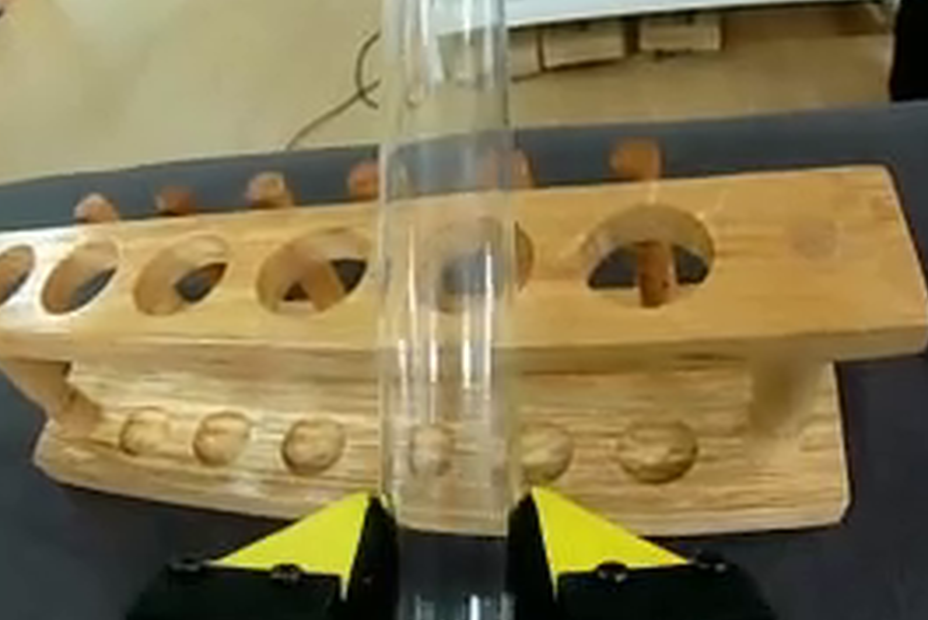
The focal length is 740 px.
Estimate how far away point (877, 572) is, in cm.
14.2
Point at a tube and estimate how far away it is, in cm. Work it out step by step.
Position in the image: (453, 271)
Edge pixels: (383, 438), (513, 437)
Apparent size = sqrt((513 - 383)^2 + (438 - 437)^2) = 130 px
Real size ≈ 1.8 cm
Depth = focal length * real size / apparent size = 740 * 1.8 / 130 = 10.2 cm
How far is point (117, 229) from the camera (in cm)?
15.6
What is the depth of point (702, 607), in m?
0.073
